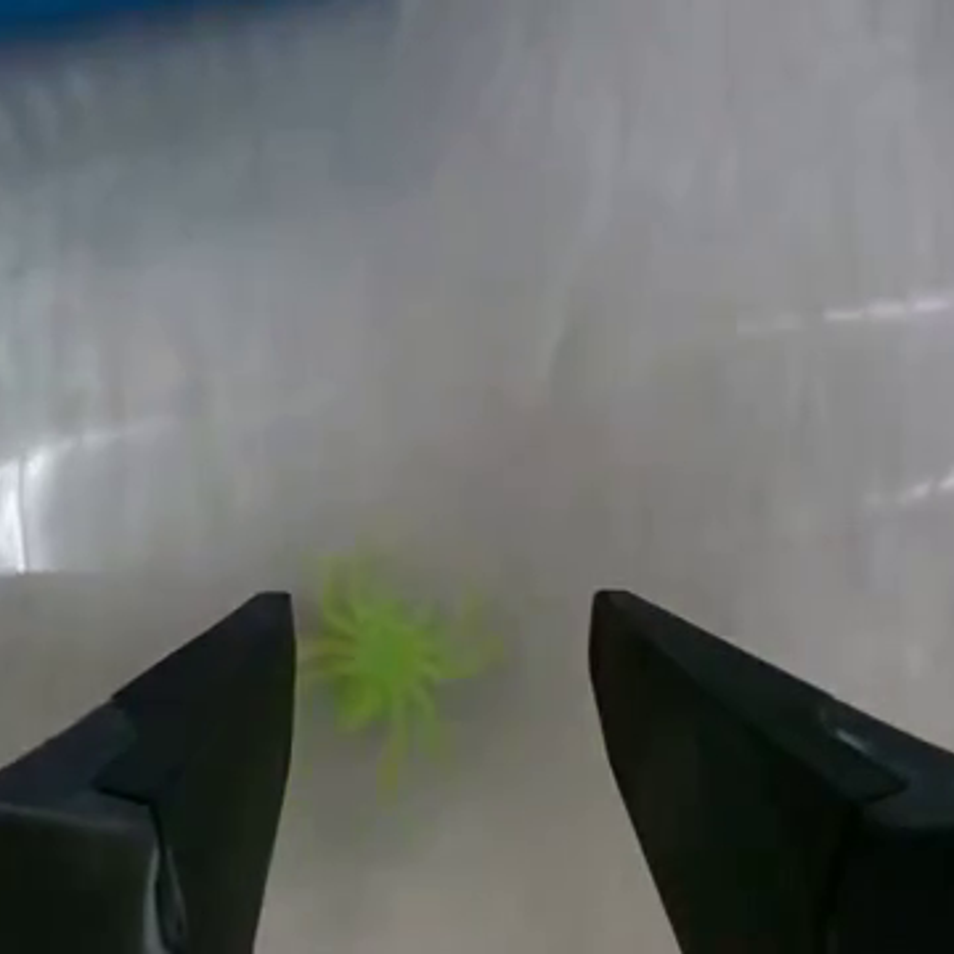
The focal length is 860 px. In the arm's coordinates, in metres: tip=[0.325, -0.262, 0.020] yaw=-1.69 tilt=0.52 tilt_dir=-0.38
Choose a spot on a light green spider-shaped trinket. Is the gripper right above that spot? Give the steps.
Light green spider-shaped trinket: pixel (382, 666)
Spot straight below the gripper: (430, 632)
Offset right in the picture ≈ -0.006 m
Offset up in the picture ≈ -0.005 m
Picture right, in the arm's axes = (cos(yaw), sin(yaw)) = (cos(-1.69), sin(-1.69)) = (-0.119, -0.993)
Picture up, in the arm's axes = (-sin(yaw), cos(yaw)) = (0.993, -0.119)
Move = offset right × picture right + offset up × picture up = -0.006 × (-0.119, -0.993) + (-0.005) × (0.993, -0.119) = (-0.004, 0.007) m
New position = tip + move = (0.325, -0.262) + (-0.004, 0.007) = (0.321, -0.255) m
Length of the move = √((-0.004)² + 0.007²) = 0.008 m
Lined up (within 0.02 m)? 0.008 < 0.02, so yes
